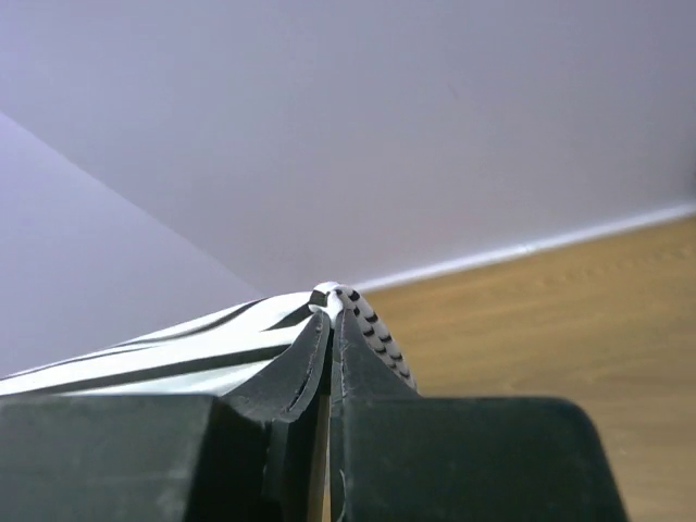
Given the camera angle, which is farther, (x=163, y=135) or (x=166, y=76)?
(x=163, y=135)

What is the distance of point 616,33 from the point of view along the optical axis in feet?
1.516

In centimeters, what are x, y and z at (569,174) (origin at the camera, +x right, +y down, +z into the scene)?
(31.6, -12.9, 61.5)

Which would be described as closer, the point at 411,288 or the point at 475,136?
the point at 475,136

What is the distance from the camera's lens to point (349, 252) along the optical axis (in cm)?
86.7

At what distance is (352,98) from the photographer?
587mm

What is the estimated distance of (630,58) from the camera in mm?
479

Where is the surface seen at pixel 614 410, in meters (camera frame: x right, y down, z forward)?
(0.329, 0.182, 0.528)

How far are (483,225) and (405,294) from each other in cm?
22.2

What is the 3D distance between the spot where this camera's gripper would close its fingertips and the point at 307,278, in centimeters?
83.3

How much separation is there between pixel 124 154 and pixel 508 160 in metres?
0.653

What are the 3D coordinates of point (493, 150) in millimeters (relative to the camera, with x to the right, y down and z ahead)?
(203, -161, 609)

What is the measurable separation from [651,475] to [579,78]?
0.461 meters

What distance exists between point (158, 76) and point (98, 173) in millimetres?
309

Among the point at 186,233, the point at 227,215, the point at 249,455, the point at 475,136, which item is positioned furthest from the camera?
the point at 186,233

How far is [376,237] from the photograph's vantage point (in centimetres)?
81.2

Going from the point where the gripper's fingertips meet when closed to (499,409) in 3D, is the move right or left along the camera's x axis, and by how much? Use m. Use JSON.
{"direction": "right", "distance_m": 0.017}

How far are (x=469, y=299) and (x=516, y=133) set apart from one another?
302 millimetres

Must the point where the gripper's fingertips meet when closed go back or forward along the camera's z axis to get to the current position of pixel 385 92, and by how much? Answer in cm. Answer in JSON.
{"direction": "forward", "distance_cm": 42.3}

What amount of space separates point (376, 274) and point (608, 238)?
1.402 feet

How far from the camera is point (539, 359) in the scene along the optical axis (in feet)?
2.044

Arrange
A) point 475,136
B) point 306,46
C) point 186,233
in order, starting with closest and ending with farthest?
point 306,46 → point 475,136 → point 186,233

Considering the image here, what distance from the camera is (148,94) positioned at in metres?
0.648

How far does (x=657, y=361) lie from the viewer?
53.0 centimetres

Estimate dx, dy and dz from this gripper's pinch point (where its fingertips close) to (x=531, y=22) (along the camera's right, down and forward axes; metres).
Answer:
(0.205, -0.286, 0.320)

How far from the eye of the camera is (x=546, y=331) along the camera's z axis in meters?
0.641
